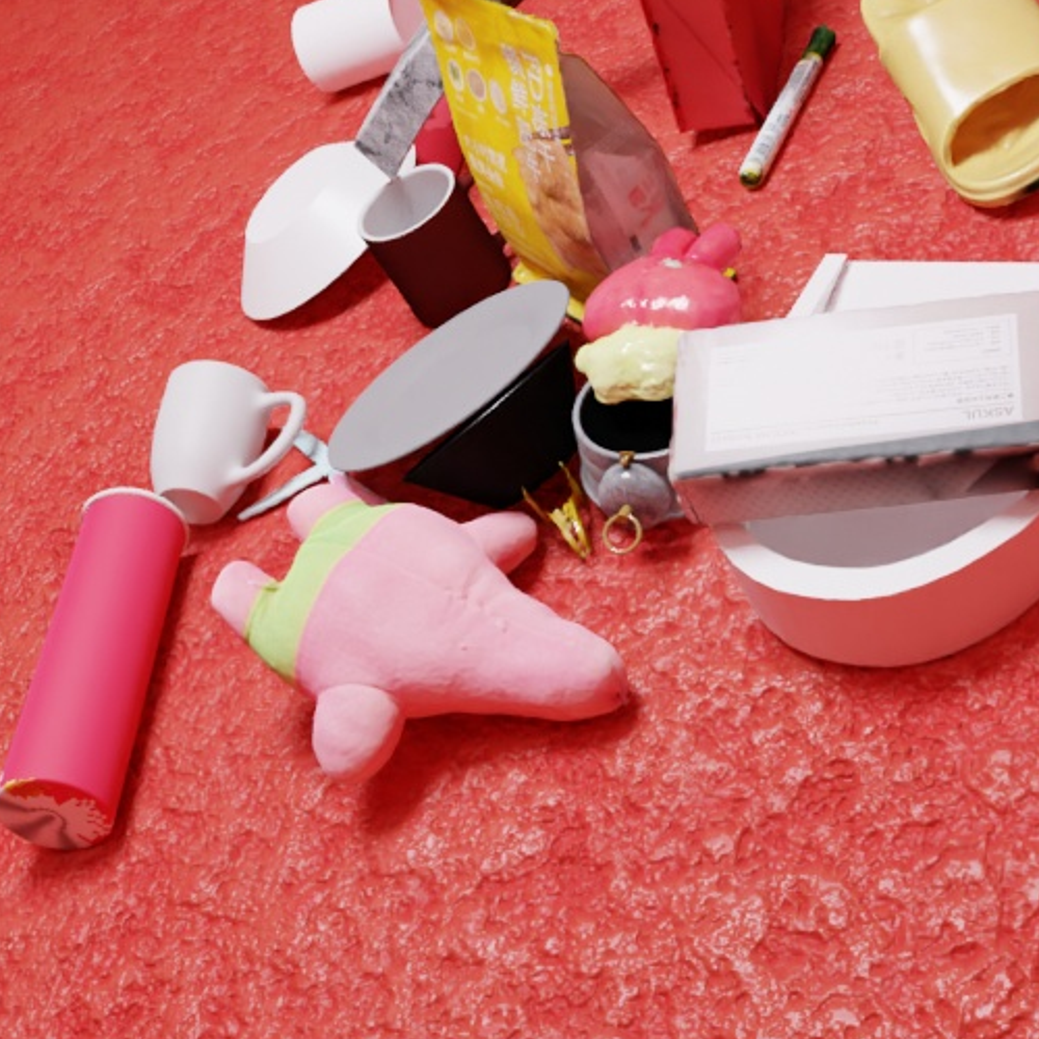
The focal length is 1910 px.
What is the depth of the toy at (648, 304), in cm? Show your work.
Edges: (736, 231), (592, 392)
True size ~ 11.8 cm
Size in the image = sqrt((736 - 592)**2 + (392 - 231)**2) = 216 px
Distance from the camera = focal length * true size / size in the image = 1910 * 11.8 / 216 = 104.3 cm
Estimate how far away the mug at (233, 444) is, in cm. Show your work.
Edges: (213, 360), (213, 524)
True size ~ 10.6 cm
Size in the image = 524 - 360 = 164 px
Distance from the camera = focal length * true size / size in the image = 1910 * 10.6 / 164 = 123.5 cm
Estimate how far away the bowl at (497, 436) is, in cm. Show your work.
Edges: (413, 485), (572, 348)
True size ~ 11.9 cm
Size in the image = sqrt((572 - 413)**2 + (485 - 348)**2) = 210 px
Distance from the camera = focal length * true size / size in the image = 1910 * 11.9 / 210 = 108.2 cm
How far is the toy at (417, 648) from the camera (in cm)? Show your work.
Edges: (213, 587), (625, 703)
True size ~ 22.4 cm
Size in the image = sqrt((625 - 213)**2 + (703 - 587)**2) = 428 px
Distance from the camera = focal length * true size / size in the image = 1910 * 22.4 / 428 = 100.0 cm
